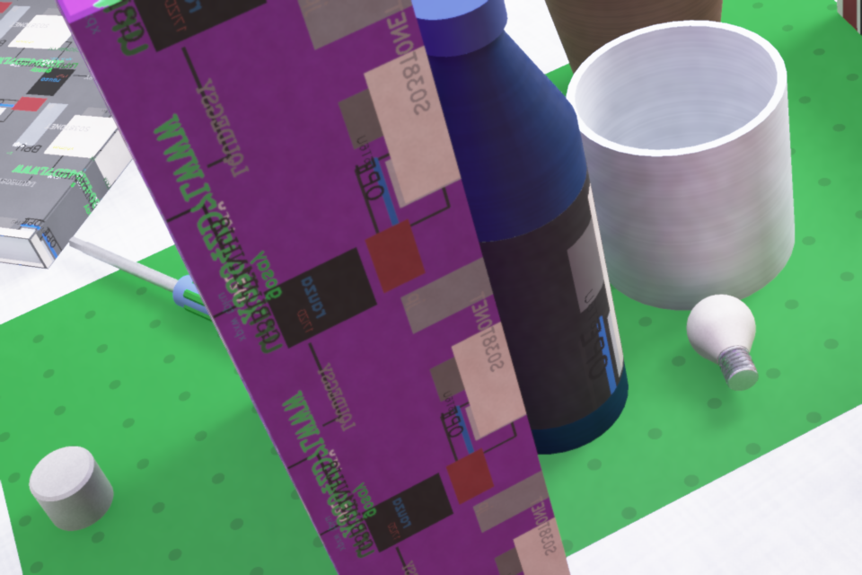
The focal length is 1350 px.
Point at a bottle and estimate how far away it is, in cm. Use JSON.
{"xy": [530, 220], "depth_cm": 41.8}
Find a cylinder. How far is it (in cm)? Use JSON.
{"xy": [71, 488], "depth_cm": 50.8}
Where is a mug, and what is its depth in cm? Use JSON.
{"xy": [693, 195], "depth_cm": 48.8}
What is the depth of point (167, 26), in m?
0.23
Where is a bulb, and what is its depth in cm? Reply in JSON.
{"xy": [725, 338], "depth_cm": 48.9}
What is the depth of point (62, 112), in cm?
69.8
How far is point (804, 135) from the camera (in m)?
0.59
